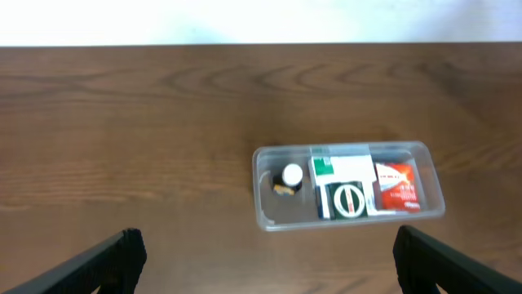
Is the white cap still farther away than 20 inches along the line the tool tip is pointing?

No.

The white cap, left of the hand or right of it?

Right.

